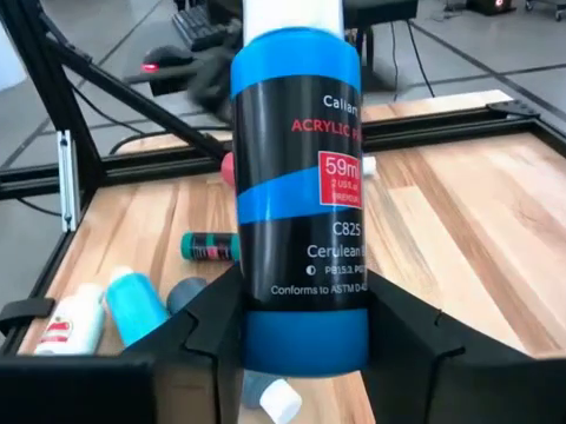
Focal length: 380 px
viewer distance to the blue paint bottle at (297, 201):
84 millimeters
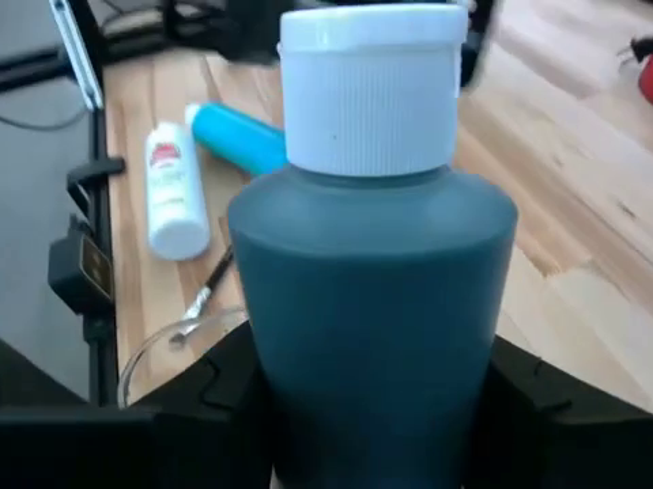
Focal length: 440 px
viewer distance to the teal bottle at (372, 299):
60 millimeters
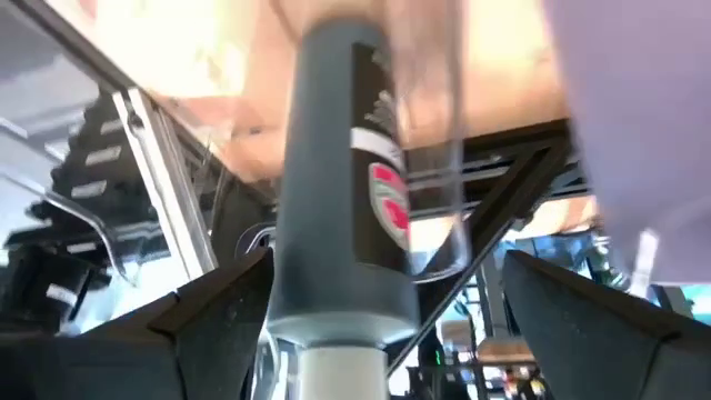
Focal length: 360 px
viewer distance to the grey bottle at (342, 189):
120 millimeters
